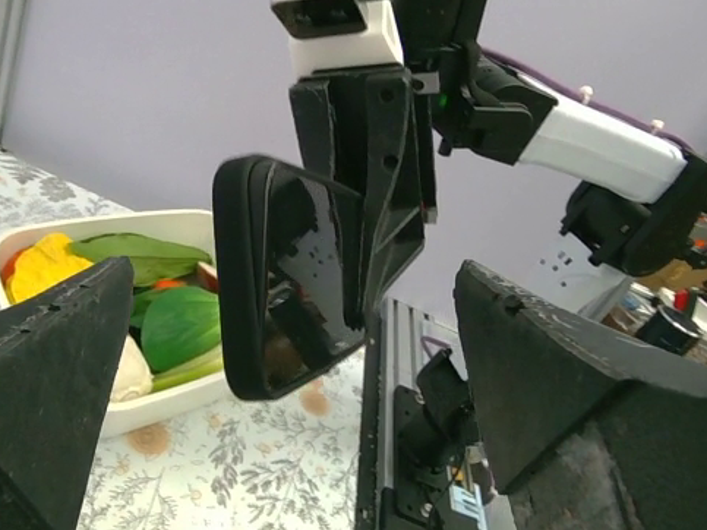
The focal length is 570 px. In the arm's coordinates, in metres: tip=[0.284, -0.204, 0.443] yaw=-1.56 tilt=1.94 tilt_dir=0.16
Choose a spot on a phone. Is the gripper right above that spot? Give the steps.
Phone: pixel (286, 223)
Spot straight below the gripper: (243, 371)
Offset right in the image ≈ 0.000 m
Offset up in the image ≈ 0.037 m
Image right, in the arm's axes = (cos(yaw), sin(yaw)) = (cos(-1.56), sin(-1.56)) = (0.011, -1.000)
Image up, in the arm's axes = (-sin(yaw), cos(yaw)) = (1.000, 0.011)
Move = offset right × image right + offset up × image up = 0.000 × (0.011, -1.000) + 0.037 × (1.000, 0.011) = (0.037, 0.000) m
Target = tip + move = (0.284, -0.204) + (0.037, 0.000) = (0.321, -0.204) m
Length of the move = √(0.037² + 0.000²) = 0.037 m
Lined up (within 0.02 m)? 0.037 ≥ 0.02, so no
